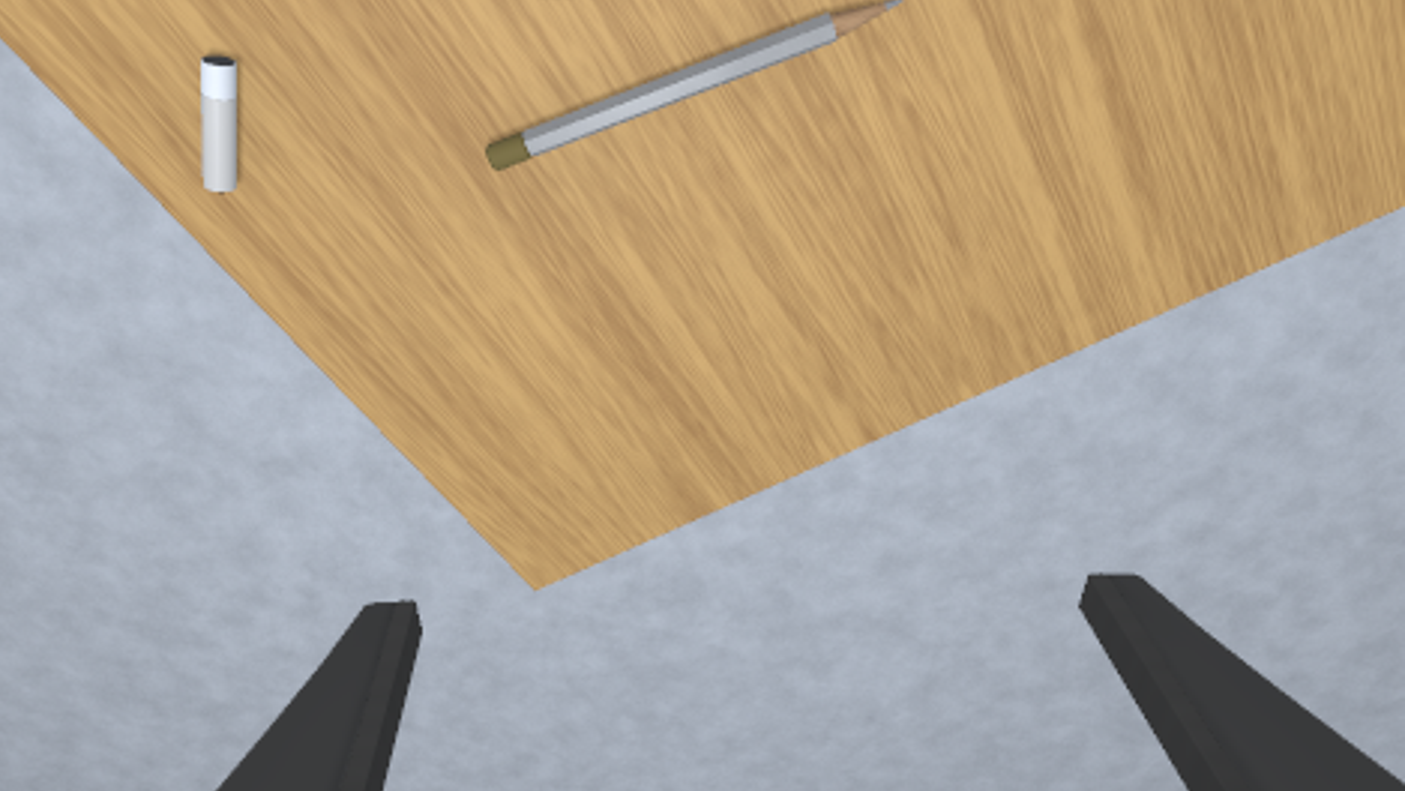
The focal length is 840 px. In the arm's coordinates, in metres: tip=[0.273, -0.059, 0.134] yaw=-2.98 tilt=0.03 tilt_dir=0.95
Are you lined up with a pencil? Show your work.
Pencil: pixel (681, 85)
Where the gripper would land: (672, 62)
Error right in the picture ≈ 0.002 m
Error up in the picture ≈ -0.005 m
Picture right, in the arm's axes = (cos(yaw), sin(yaw)) = (cos(-2.98), sin(-2.98)) = (-0.987, -0.161)
Picture up, in the arm's axes = (-sin(yaw), cos(yaw)) = (0.161, -0.987)
Move = error right × picture right + error up × picture up = 0.002 × (-0.987, -0.161) + (-0.005) × (0.161, -0.987) = (-0.003, 0.005) m
Goal = tip + move = (0.273, -0.059) + (-0.003, 0.005) = (0.270, -0.054) m
Distance to move = √((-0.003)² + 0.005²) = 0.006 m
Lined up (within 0.02 m)? 0.006 < 0.02, so yes
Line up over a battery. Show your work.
Battery: pixel (220, 121)
Where the gripper would land: (672, 62)
Error right in the picture ≈ -0.147 m
Error up in the picture ≈ -0.012 m
Picture right, in the arm's axes = (cos(yaw), sin(yaw)) = (cos(-2.98), sin(-2.98)) = (-0.987, -0.161)
Picture up, in the arm's axes = (-sin(yaw), cos(yaw)) = (0.161, -0.987)
Move = error right × picture right + error up × picture up = -0.147 × (-0.987, -0.161) + (-0.012) × (0.161, -0.987) = (0.143, 0.036) m
Goal = tip + move = (0.273, -0.059) + (0.143, 0.036) = (0.416, -0.023) m
Distance to move = √(0.143² + 0.036²) = 0.147 m
Lined up already (within 0.02 m)? 0.147 ≥ 0.02, so no
